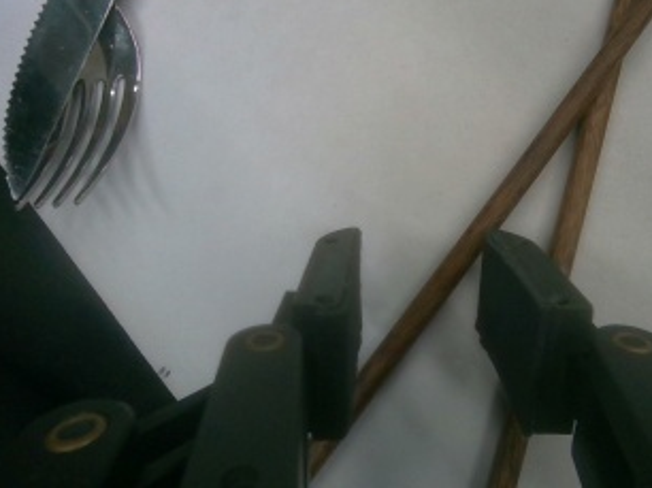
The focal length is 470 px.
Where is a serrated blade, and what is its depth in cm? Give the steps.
Location: (79, 1)
Edges: (18, 68), (69, 89)
Apparent size = sqrt((69 - 18)**2 + (89 - 68)**2) = 55 px
Physical size ~ 1.5 cm
Depth = focal length * physical size / apparent size = 470 * 1.5 / 55 = 12.8 cm
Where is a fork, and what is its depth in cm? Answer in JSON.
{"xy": [99, 111], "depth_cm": 12.7}
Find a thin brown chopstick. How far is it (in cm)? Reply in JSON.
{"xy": [425, 305], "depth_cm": 11.3}
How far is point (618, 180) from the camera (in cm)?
11.4
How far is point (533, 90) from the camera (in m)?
0.118
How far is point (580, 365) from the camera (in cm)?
6.8
